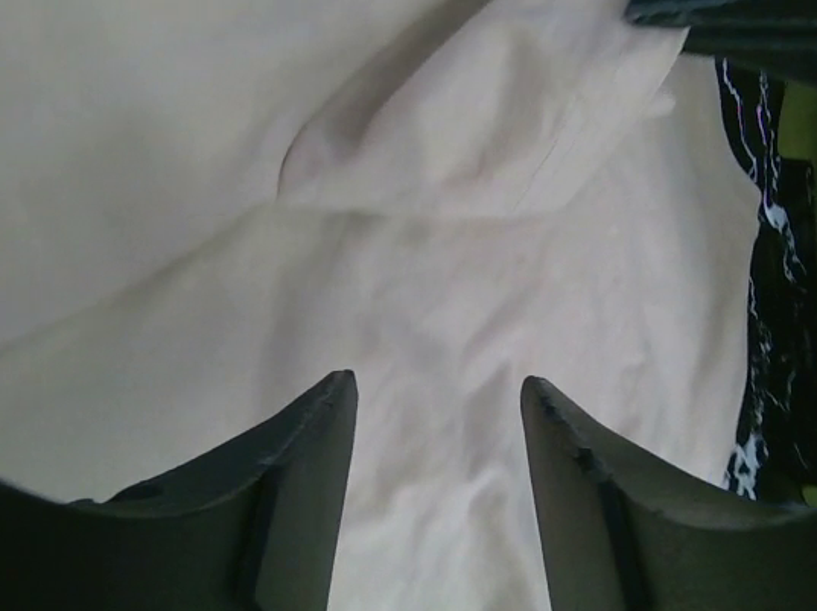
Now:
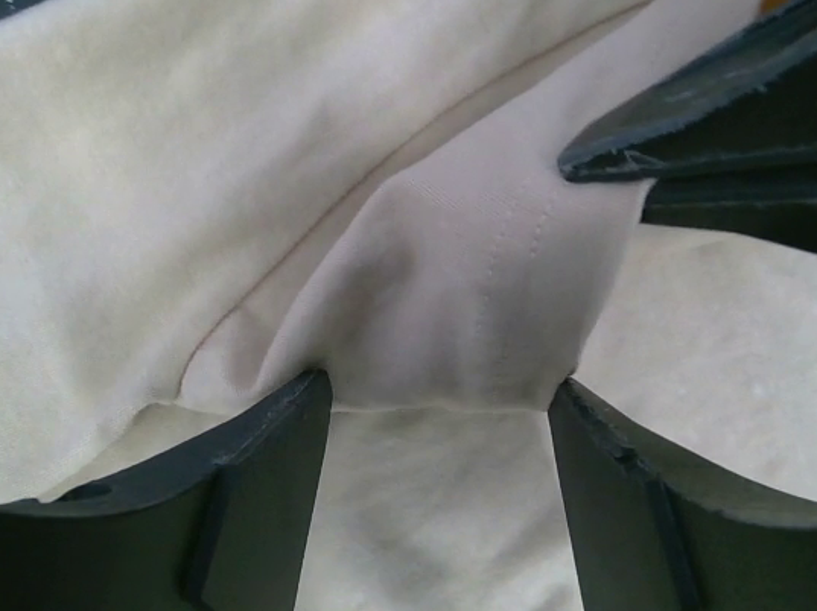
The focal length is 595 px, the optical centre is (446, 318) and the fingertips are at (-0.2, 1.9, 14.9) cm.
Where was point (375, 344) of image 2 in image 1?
[430, 161]
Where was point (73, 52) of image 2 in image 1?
out of view
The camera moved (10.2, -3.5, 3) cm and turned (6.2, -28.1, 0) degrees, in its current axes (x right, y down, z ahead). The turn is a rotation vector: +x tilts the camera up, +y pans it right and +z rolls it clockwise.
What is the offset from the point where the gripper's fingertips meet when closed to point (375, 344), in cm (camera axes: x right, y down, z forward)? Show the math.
Same point in image 1: (430, 161)
Lens distortion: small
With the camera's turn undone = (430, 161) rotated by (-6.2, 28.1, 0) degrees = (740, 215)
Disparity in x = 740 - 375 = 365 px
Pixels from centre = 740 - 446 = 294 px
Depth = (focal length · move right - pixels from centre · move ahead) / disparity = (595 · 10.2 - 294 · 3) / 365 = (6069 - 882) / 365 = 5187 / 365 = 14.2 cm
Right of the camera = (x - centre x) · depth / focal length = (375 - 446) · 14.2 / 595 = -1.7 cm
Down from the camera = (y - centre y) · depth / focal length = (344 - 318) · 14.2 / 595 = 0.6 cm
Offset = (right, down, depth) - fingertips = (-1.7, 0.6, 14.2) - (-0.2, 1.9, 14.9) = (-1.5, -1.3, -0.7) cm
If I closed now, would that point be between the fingertips? maybe
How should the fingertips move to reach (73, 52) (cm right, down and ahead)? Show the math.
Same point in image 1: out of view, so can't triangulate
Depth ≈ 15.0 cm
Right of the camera = (x - centre x) · depth / focal length = (73 - 446) · 15.0 / 595 = -9.4 cm
Down from the camera = (y - centre y) · depth / focal length = (52 - 318) · 15.0 / 595 = -6.7 cm
Offset = (right, down, depth) - fingertips = (-9.4, -6.7, 15.0) - (-0.2, 1.9, 14.9) = (-9.2, -8.6, 0.1) cm
If I closed now, would that point be between the fingertips? no
